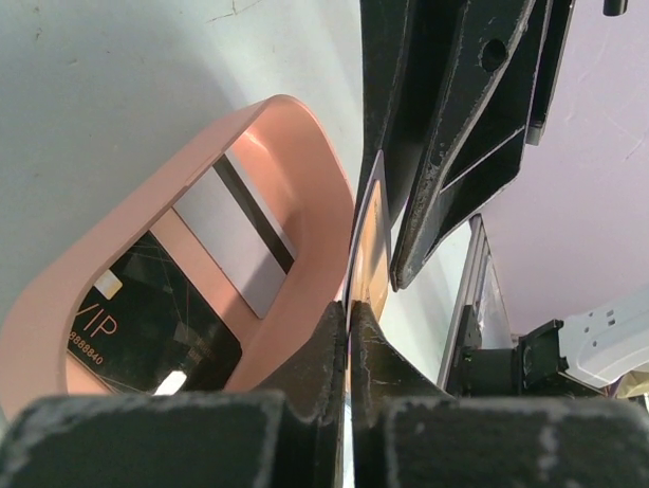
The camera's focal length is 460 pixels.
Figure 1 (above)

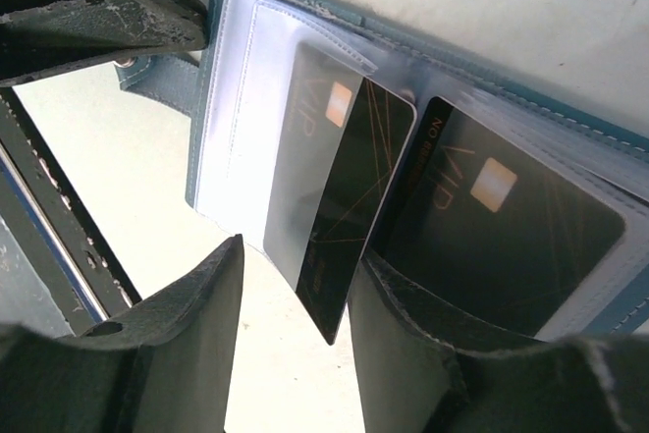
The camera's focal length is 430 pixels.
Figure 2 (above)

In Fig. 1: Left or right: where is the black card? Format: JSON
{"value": "left"}
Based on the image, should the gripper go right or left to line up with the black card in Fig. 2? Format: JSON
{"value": "right"}
